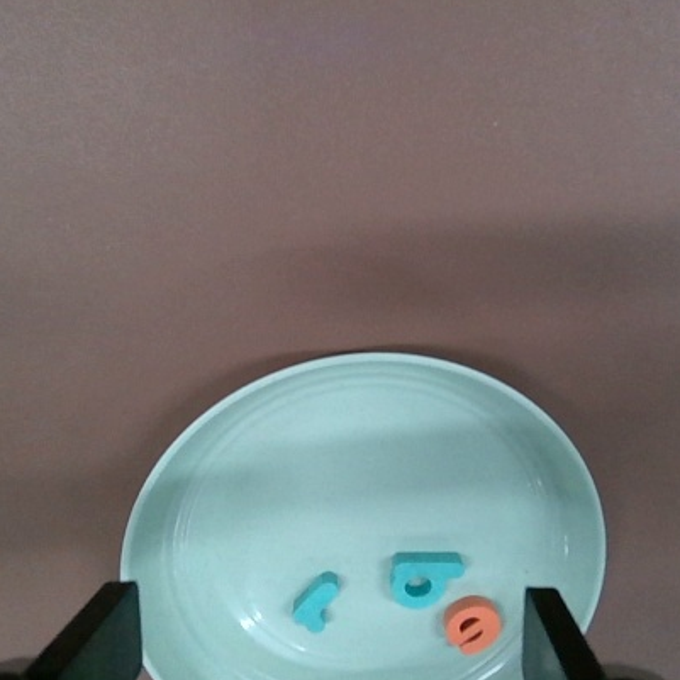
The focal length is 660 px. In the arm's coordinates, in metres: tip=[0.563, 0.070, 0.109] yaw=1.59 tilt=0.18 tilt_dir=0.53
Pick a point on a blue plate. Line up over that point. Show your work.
Blue plate: pixel (336, 465)
Going straight down, the gripper lands at: (327, 434)
Offset right in the image ≈ 0.004 m
Offset up in the image ≈ -0.014 m
Image right, in the arm's axes = (cos(yaw), sin(yaw)) = (cos(1.59), sin(1.59)) = (-0.019, 1.000)
Image up, in the arm's axes = (-sin(yaw), cos(yaw)) = (-1.000, -0.019)
Move = offset right · image right + offset up · image up = 0.004 · (-0.019, 1.000) + (-0.014) · (-1.000, -0.019) = (0.014, 0.004) m
Target = tip + move = (0.563, 0.070) + (0.014, 0.004) = (0.577, 0.074) m
Distance to move = √(0.014² + 0.004²) = 0.015 m
Lined up to begin with (within 0.02 m)? 0.015 < 0.02, so yes
